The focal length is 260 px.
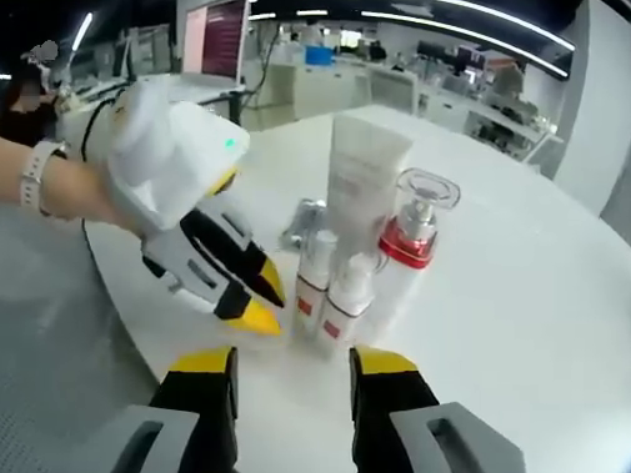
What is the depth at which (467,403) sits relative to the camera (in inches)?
7.37

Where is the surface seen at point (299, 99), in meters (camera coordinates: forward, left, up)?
(2.778, 0.167, 1.592)

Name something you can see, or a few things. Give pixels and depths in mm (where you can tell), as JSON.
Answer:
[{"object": "wristwatch", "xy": [39, 175]}, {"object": "monitor", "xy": [218, 38], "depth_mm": 478}, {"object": "tube", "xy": [362, 182], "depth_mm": 170}]

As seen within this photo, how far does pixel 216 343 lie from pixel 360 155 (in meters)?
0.204

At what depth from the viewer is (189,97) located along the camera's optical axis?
471 mm

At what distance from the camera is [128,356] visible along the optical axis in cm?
19.4

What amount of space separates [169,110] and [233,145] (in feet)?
0.129

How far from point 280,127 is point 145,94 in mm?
647

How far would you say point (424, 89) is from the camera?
6.879 feet

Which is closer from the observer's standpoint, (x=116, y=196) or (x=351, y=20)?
(x=116, y=196)

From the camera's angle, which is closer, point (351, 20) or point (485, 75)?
point (485, 75)

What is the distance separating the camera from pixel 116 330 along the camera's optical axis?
8.34 inches

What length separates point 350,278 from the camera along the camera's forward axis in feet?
0.526

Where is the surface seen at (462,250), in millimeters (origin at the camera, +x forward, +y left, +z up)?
(359, -225, -21)

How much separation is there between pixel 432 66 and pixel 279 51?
2805 millimetres

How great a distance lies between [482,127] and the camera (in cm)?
255.0

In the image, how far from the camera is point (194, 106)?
11.8 cm
